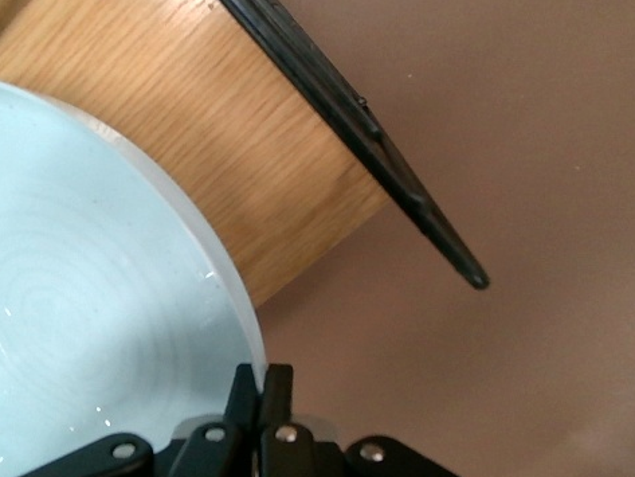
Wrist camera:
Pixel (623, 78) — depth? The camera is 34.4 cm from pixel (623, 78).
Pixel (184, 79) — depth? The camera is 18.0 cm from pixel (184, 79).
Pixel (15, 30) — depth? The camera is 17.2 cm from pixel (15, 30).
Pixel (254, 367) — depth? The camera is 15.3 cm from pixel (254, 367).
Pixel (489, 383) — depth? The camera is 44.2 cm from pixel (489, 383).
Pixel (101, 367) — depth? The camera is 20.3 cm from pixel (101, 367).
